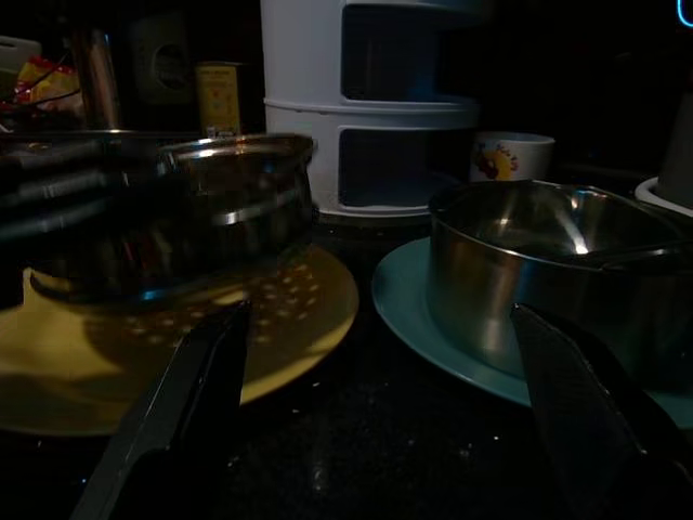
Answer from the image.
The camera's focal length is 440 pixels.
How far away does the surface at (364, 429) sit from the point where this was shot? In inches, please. Somewhere near 7.6 inches.
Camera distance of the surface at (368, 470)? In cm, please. About 17.5 centimetres from the camera.
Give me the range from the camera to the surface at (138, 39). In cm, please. Its depth is about 59.9 centimetres.
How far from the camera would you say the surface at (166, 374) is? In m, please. It's 0.076 metres away.
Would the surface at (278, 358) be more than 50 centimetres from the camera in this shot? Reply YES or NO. NO
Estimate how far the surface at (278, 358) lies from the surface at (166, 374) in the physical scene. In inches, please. It comes to 5.6 inches.
